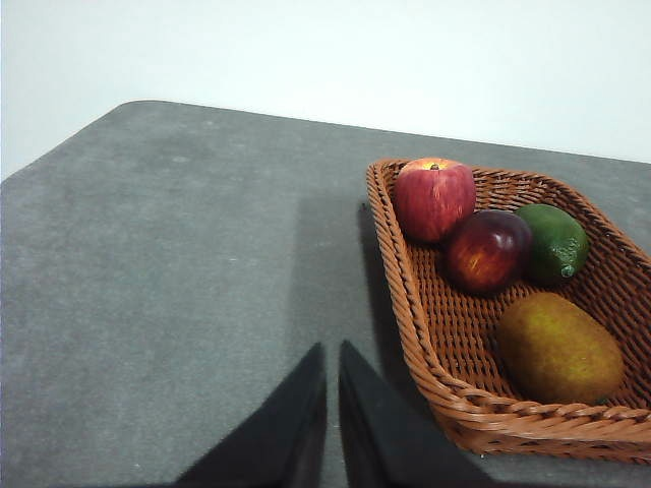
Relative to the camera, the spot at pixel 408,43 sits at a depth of 65.5cm.
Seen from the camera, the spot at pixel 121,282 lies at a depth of 32.7cm.
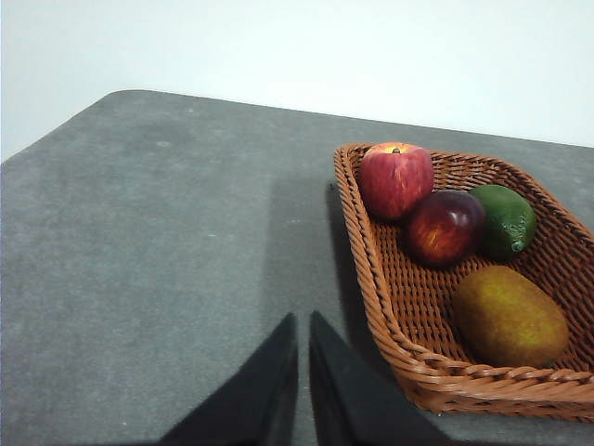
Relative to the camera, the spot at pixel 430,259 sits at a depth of 33.5cm.
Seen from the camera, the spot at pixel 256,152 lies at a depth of 53.9cm.
